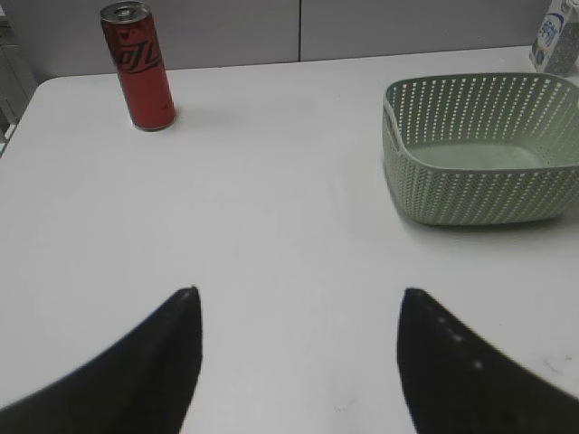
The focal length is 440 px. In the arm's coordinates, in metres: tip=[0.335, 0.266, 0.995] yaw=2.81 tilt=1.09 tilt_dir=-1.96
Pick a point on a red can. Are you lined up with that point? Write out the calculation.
Red can: pixel (128, 23)
Spot straight below the gripper: below the picture
Error right in the picture ≈ -0.163 m
Error up in the picture ≈ 0.392 m
Picture right, in the arm's axes = (cos(yaw), sin(yaw)) = (cos(2.81), sin(2.81)) = (-0.946, 0.326)
Picture up, in the arm's axes = (-sin(yaw), cos(yaw)) = (-0.326, -0.946)
Move = error right × picture right + error up × picture up = -0.163 × (-0.946, 0.326) + 0.392 × (-0.326, -0.946) = (0.026, -0.424) m
Goal = tip + move = (0.335, 0.266) + (0.026, -0.424) = (0.361, -0.158) m
Length of the move = √(0.026² + (-0.424)²) = 0.425 m
Lined up (within 0.02 m)? 0.425 ≥ 0.02, so no
